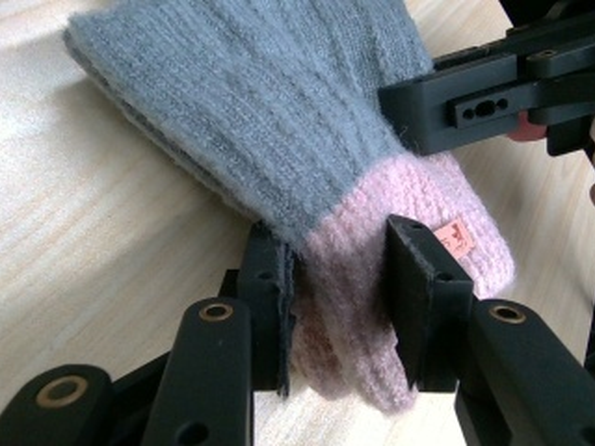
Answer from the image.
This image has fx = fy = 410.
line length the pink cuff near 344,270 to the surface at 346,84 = 5 centimetres
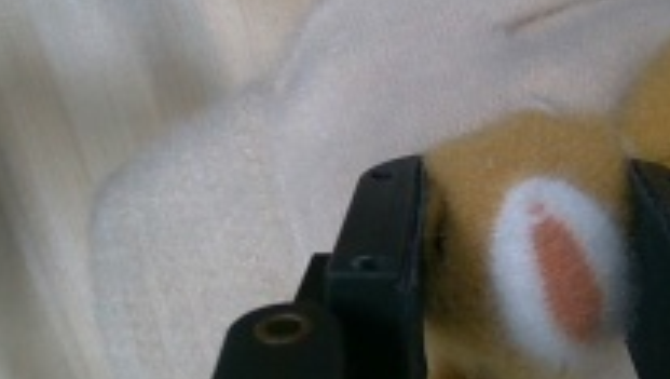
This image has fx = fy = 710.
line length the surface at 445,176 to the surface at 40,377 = 17 centimetres
